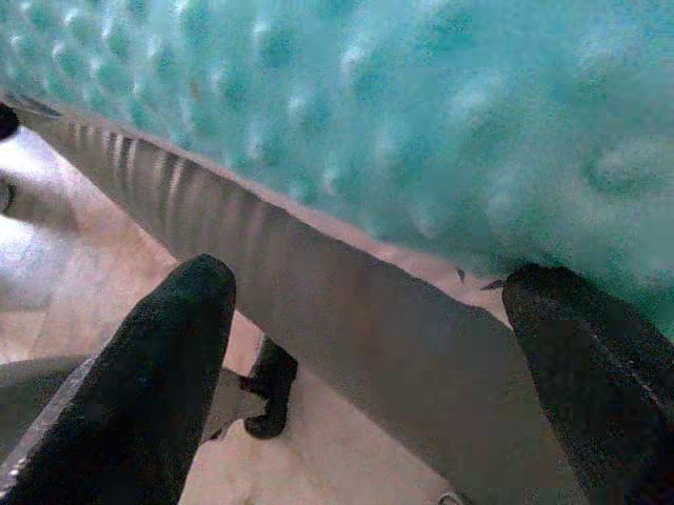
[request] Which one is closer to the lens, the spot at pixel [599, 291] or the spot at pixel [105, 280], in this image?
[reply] the spot at pixel [599, 291]
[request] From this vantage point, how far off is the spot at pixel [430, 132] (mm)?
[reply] 75 mm
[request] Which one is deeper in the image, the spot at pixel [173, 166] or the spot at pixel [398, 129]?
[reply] the spot at pixel [173, 166]
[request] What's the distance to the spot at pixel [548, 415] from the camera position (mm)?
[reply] 86 mm
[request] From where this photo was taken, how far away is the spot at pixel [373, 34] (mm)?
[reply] 73 mm
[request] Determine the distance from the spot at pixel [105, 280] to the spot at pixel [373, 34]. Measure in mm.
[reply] 899 mm
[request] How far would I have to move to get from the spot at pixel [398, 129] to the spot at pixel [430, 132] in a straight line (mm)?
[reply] 6 mm
